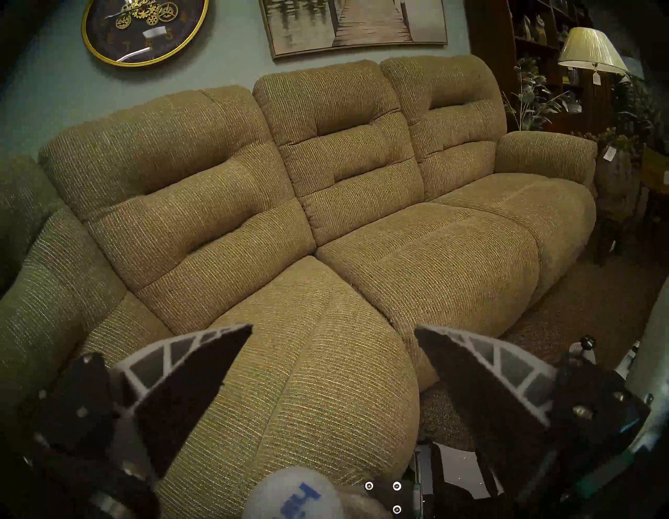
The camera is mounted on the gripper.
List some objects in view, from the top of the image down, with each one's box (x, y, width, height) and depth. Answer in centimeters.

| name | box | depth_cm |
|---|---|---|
| framed dock picture | [259, 0, 188, 59] | 106.0 |
| white price tag | [143, 26, 24, 13] | 80.0 |
| beige striped sofa | [0, 55, 597, 462] | 99.7 |
| green potted plant | [503, 55, 65, 76] | 141.9 |

